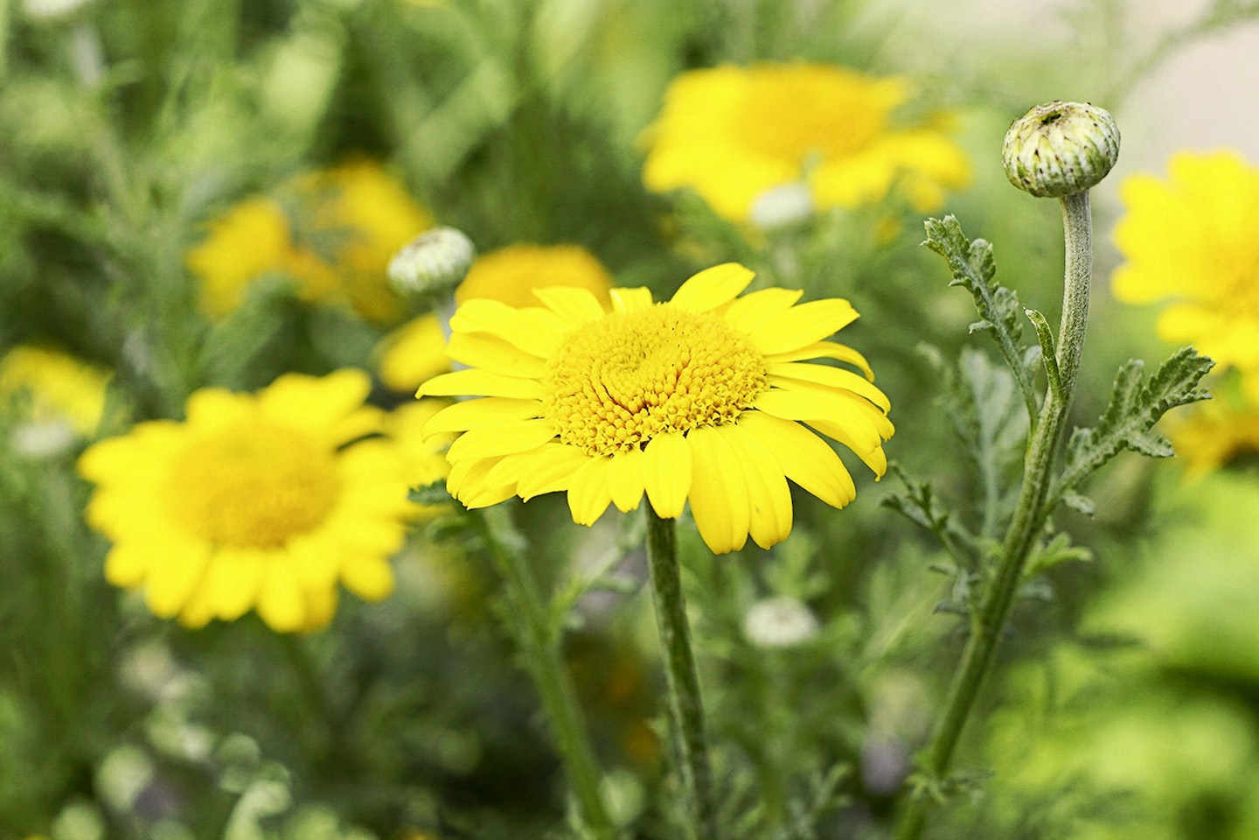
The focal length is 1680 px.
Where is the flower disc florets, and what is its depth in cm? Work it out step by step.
Location: (649, 378)
Edges: (543, 401), (760, 355)
Size in pixels = sqrt((760 - 543)^2 + (401 - 355)^2) = 222 px
True size: about 1.8 cm
Depth = focal length * true size / size in pixels = 1680 * 1.8 / 222 = 13.6 cm
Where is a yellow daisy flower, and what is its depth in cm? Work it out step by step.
Location: (661, 403)
Edges: (420, 392), (884, 410)
Size in pixels = sqrt((884 - 420)^2 + (410 - 392)^2) = 464 px
True size: about 3.7 cm
Depth = focal length * true size / size in pixels = 1680 * 3.7 / 464 = 13.4 cm
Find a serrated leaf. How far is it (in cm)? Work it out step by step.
Location: (986, 296)
Edges: (943, 218), (1036, 412)
Size in pixels = sqrt((1036 - 943)^2 + (412 - 218)^2) = 215 px
True size: about 1.6 cm
Depth = focal length * true size / size in pixels = 1680 * 1.6 / 215 = 12.5 cm
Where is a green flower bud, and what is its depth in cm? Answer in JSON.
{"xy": [1060, 149], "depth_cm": 11.9}
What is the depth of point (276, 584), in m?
0.177
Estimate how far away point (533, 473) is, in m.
0.130
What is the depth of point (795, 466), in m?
0.130
